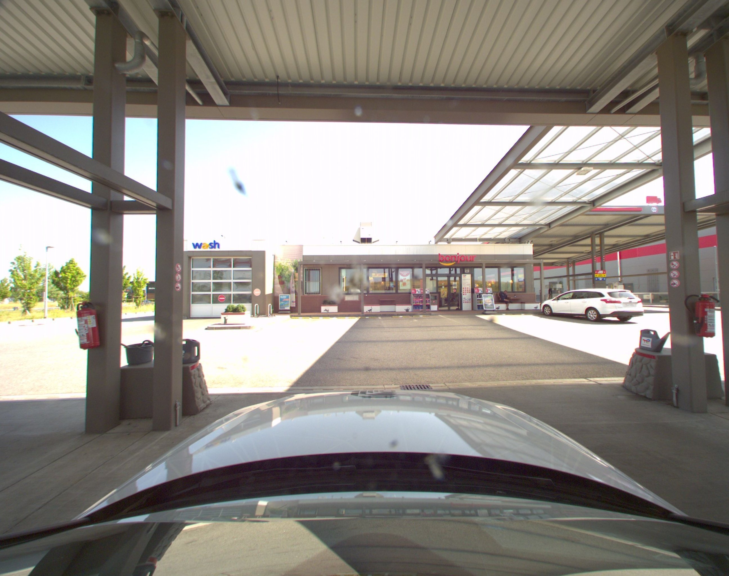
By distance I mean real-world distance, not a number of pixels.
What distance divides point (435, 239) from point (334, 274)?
714 centimetres

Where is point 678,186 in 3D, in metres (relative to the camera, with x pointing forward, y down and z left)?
(3.46, -1.25, -3.92)

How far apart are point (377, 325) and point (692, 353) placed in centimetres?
929

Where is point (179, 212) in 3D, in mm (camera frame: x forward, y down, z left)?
(3202, -858, 2235)

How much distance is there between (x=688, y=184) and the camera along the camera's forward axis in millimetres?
3492

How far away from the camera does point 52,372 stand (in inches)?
214

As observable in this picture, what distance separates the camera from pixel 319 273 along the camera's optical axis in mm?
17627

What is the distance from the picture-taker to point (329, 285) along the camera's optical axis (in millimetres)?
17650

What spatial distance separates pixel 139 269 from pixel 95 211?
40.7 metres

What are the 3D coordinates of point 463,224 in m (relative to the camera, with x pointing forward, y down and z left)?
(15.38, -3.44, -5.29)

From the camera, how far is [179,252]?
126 inches

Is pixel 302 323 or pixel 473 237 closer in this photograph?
pixel 302 323

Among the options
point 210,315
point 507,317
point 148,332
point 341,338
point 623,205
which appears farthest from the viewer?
point 623,205

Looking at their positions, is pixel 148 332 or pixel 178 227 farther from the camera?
pixel 148 332

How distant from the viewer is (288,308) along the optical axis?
1694 cm

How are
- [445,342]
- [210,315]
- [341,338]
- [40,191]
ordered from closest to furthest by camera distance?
1. [40,191]
2. [445,342]
3. [341,338]
4. [210,315]

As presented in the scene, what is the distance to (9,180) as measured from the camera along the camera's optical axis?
2252 mm

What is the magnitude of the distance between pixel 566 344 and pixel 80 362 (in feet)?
38.8

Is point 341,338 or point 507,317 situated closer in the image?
point 341,338

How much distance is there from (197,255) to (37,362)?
10307 millimetres

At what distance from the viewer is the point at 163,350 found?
3.44m

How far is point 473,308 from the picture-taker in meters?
17.9

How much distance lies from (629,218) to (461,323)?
1579 centimetres
